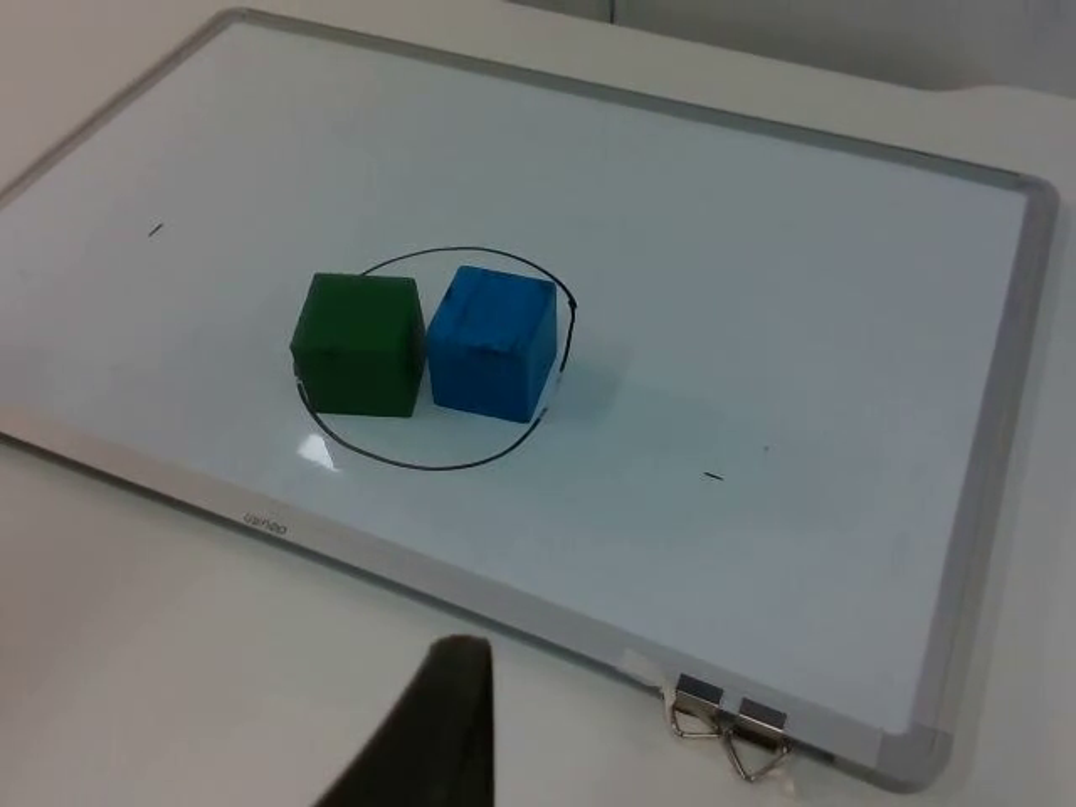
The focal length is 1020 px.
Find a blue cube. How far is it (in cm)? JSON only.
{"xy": [491, 337], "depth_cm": 46.3}
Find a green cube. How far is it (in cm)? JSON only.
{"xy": [360, 332], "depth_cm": 47.2}
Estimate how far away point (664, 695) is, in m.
0.405
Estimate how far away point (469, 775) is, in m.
0.088
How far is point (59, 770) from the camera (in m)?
0.398
